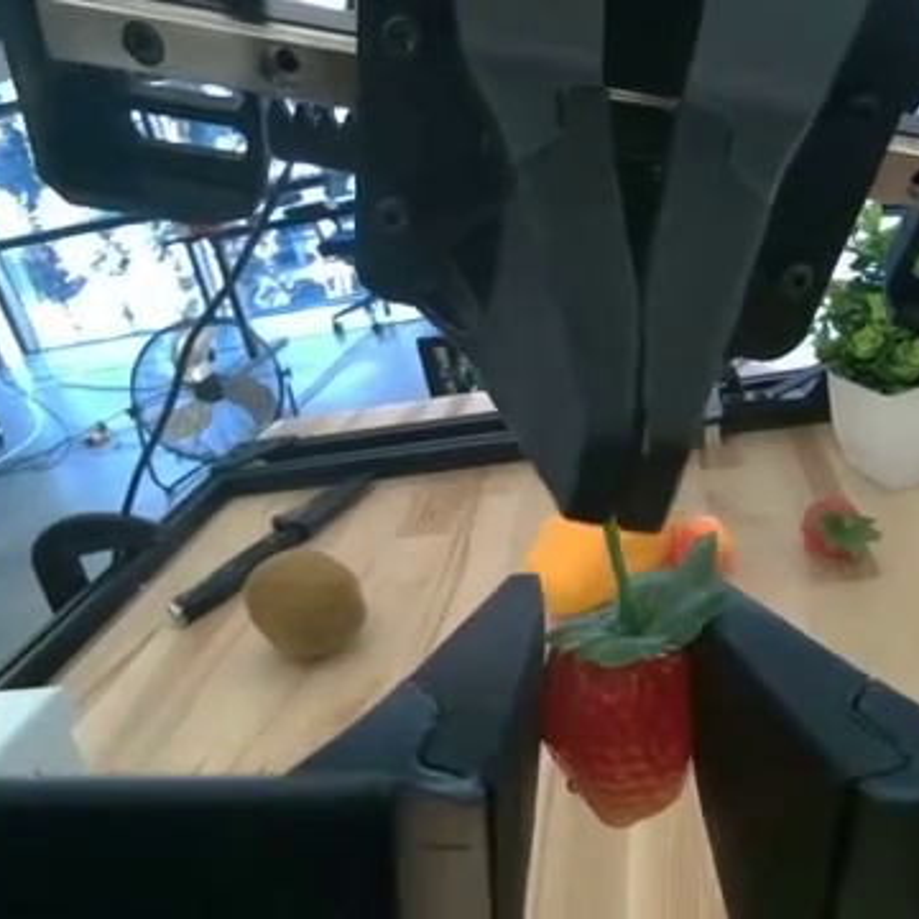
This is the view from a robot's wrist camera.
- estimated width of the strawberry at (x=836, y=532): 3.7 cm.
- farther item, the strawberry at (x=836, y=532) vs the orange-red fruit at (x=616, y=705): The strawberry.
